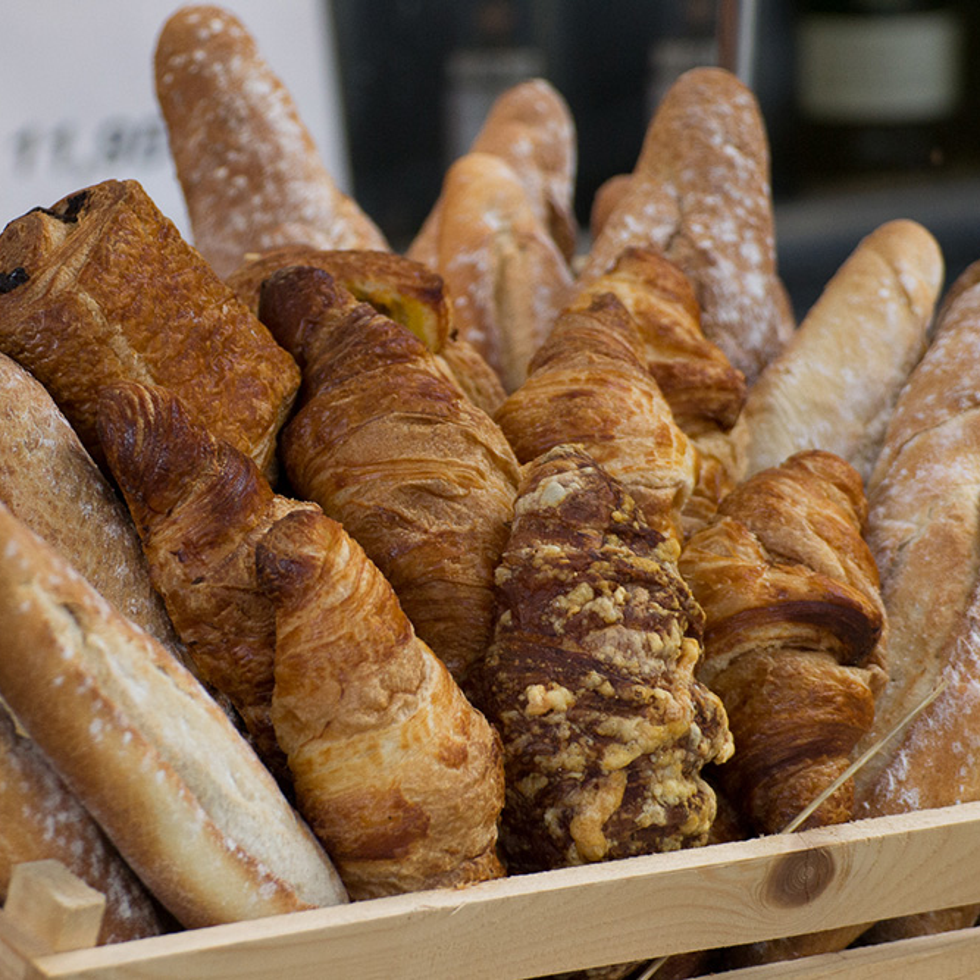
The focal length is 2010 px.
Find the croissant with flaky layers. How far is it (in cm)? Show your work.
Pixel: (595, 678)
Endpoints: (569, 445), (616, 857)
Apparent size = √((616 − 569)² + (857 − 445)²) = 415 px
Real size ≈ 14.3 cm
Depth = focal length × real size ÷ apparent size = 2010 × 14.3 ÷ 415 = 69.3 cm
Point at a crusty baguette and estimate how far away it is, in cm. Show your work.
Pixel: (958, 564)
Endpoints: (941, 802), (976, 287)
Apparent size = √((976 − 941)² + (802 − 287)²) = 516 px
Real size ≈ 21.3 cm
Depth = focal length × real size ÷ apparent size = 2010 × 21.3 ÷ 516 = 83.0 cm
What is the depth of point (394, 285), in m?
0.82
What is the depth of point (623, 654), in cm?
68.8
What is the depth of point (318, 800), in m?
0.67
